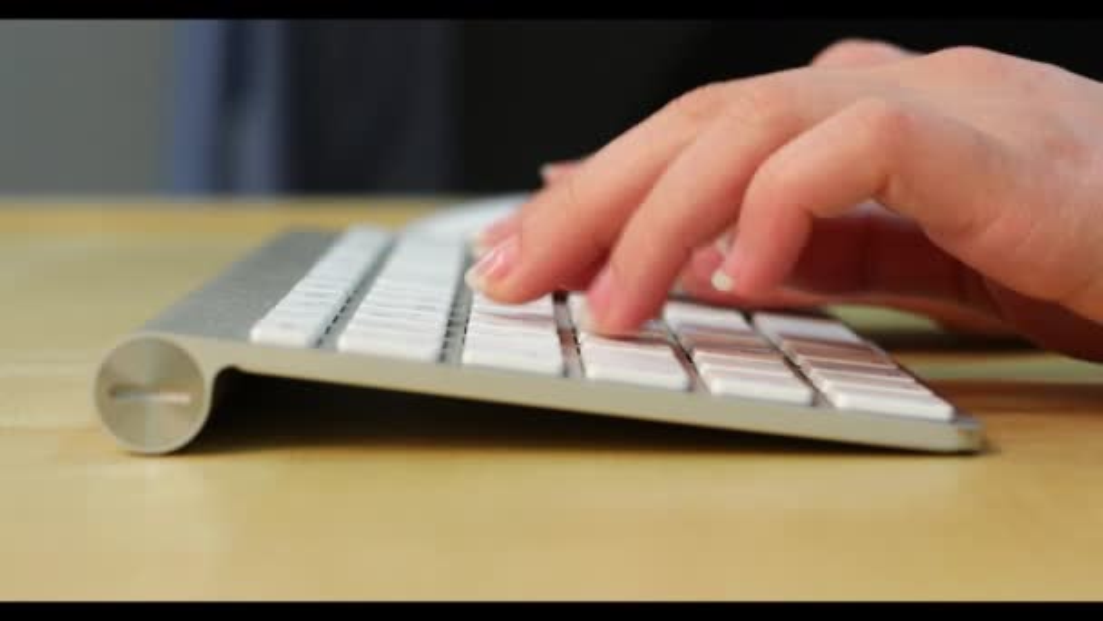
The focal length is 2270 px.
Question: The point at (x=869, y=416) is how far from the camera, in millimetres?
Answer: 325

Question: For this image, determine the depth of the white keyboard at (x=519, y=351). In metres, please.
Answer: 0.325

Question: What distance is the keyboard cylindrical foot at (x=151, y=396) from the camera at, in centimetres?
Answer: 31.8

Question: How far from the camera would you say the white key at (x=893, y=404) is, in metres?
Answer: 0.328

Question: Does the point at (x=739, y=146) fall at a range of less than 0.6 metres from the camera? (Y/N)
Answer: Y

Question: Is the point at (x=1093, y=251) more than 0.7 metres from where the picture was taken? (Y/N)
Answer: N

